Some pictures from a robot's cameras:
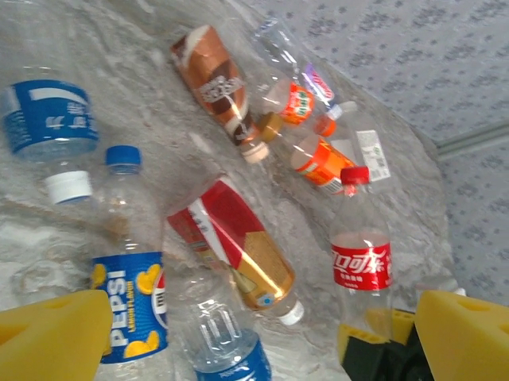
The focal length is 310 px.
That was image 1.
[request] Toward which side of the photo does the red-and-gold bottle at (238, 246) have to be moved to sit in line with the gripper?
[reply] right
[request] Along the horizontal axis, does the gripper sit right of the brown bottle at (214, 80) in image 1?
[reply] yes
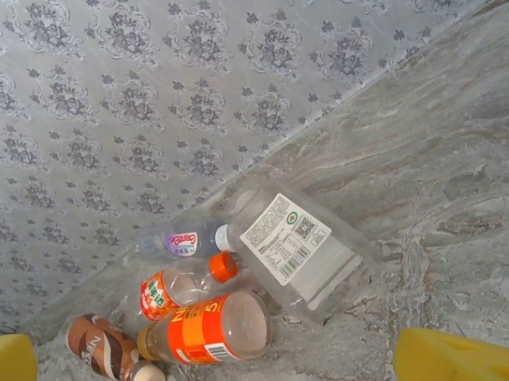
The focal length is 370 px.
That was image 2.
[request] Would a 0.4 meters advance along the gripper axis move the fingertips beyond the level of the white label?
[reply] yes
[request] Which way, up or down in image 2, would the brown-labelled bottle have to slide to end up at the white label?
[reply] up
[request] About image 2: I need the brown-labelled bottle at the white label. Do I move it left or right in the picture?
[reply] right
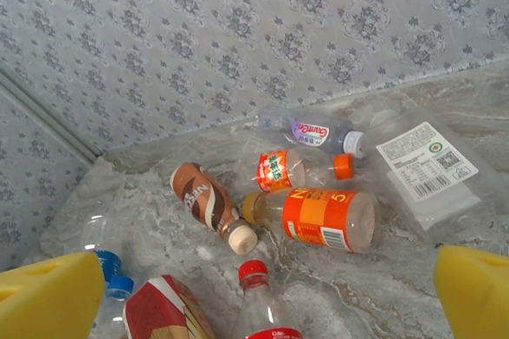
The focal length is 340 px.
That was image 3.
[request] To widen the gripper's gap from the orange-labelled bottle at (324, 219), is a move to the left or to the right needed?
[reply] left
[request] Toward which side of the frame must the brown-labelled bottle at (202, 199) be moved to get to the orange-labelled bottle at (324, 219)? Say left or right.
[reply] right
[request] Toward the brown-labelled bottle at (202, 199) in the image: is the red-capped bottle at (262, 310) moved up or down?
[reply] up
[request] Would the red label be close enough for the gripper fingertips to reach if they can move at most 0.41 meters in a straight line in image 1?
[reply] yes
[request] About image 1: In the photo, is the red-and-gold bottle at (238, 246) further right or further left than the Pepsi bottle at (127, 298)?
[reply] right
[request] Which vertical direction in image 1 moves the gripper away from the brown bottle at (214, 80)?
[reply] down
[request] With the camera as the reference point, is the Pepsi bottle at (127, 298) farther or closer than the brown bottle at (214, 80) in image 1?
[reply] closer
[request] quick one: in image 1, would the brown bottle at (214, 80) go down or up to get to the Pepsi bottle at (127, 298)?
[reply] down
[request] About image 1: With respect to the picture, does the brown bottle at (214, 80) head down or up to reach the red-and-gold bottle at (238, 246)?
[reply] down
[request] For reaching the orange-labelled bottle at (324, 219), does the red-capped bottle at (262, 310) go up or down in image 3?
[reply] up
